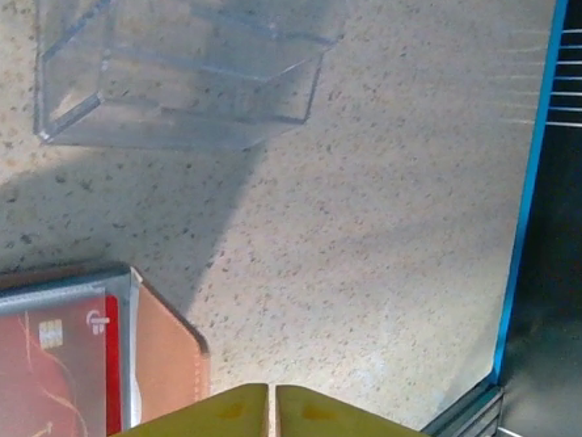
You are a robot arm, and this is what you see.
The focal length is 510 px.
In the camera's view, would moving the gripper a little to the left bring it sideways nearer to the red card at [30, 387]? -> Yes.
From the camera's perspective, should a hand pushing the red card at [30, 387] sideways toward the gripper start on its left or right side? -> Left.
